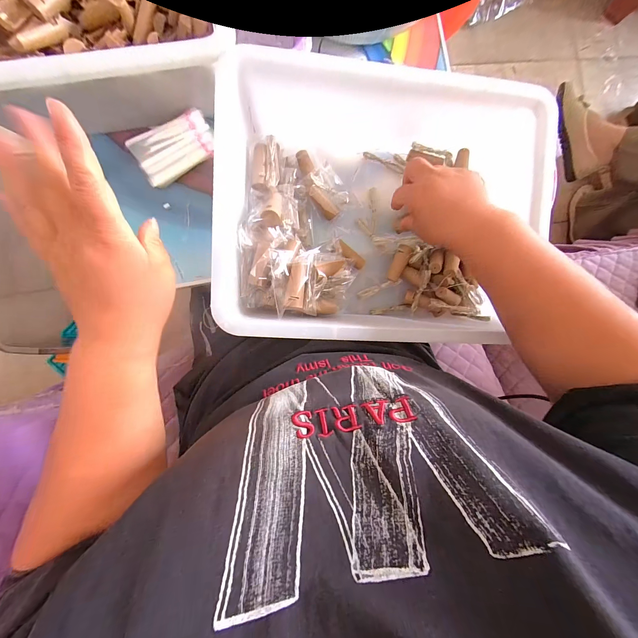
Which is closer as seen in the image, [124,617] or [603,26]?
[124,617]

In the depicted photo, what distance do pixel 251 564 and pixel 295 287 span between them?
23.0cm

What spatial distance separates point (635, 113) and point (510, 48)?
0.475 meters

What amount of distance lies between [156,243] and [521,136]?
422 millimetres

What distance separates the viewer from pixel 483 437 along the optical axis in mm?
185

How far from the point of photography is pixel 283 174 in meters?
0.378

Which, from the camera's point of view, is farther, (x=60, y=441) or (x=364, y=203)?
(x=364, y=203)

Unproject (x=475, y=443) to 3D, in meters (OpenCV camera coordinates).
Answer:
(0.100, 0.080, 0.181)

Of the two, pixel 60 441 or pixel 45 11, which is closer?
pixel 60 441

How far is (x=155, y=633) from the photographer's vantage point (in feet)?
0.417

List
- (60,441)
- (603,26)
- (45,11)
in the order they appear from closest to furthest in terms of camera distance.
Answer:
(60,441), (45,11), (603,26)

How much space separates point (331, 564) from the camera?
0.505 ft

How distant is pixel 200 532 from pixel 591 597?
0.183m

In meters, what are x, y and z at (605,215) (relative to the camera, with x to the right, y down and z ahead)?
(0.880, -0.318, 0.866)

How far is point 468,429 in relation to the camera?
0.190 meters

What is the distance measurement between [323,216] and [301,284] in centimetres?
12.6

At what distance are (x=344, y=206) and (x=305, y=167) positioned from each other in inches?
2.87

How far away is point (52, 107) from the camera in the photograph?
16.4 centimetres

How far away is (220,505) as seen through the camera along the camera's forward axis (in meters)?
0.164

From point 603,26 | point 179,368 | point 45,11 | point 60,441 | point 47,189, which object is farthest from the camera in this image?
point 603,26

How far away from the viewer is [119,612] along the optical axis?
0.131m

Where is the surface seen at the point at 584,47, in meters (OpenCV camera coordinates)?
(0.992, -1.015, 1.054)

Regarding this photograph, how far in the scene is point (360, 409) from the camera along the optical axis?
207 millimetres
